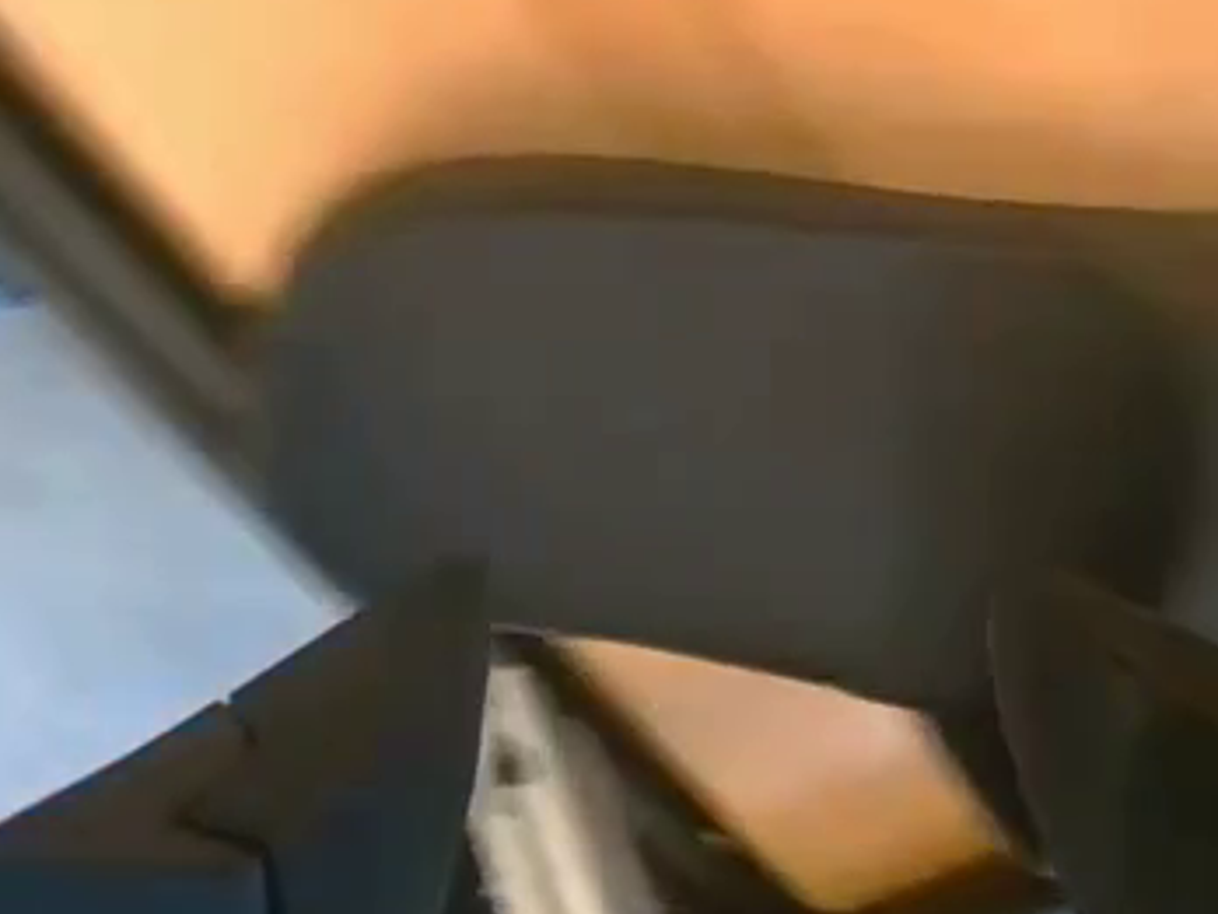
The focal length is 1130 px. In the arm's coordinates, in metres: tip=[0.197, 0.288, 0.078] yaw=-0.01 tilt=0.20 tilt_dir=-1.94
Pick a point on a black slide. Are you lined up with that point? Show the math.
Black slide: pixel (939, 446)
Where the gripper would land: (759, 297)
Error right in the picture ≈ 0.027 m
Error up in the picture ≈ -0.019 m
Picture right, in the arm's axes = (cos(yaw), sin(yaw)) = (cos(-0.01), sin(-0.01)) = (1.000, -0.010)
Picture up, in the arm's axes = (-sin(yaw), cos(yaw)) = (0.010, 1.000)
Move = error right · picture right + error up · picture up = 0.027 · (1.000, -0.010) + (-0.019) · (0.010, 1.000) = (0.027, -0.019) m
Goal = tip + move = (0.197, 0.288) + (0.027, -0.019) = (0.224, 0.269) m
Length of the move = √(0.027² + (-0.019)²) = 0.033 m
Lined up (within 0.02 m)? 0.033 ≥ 0.02, so no
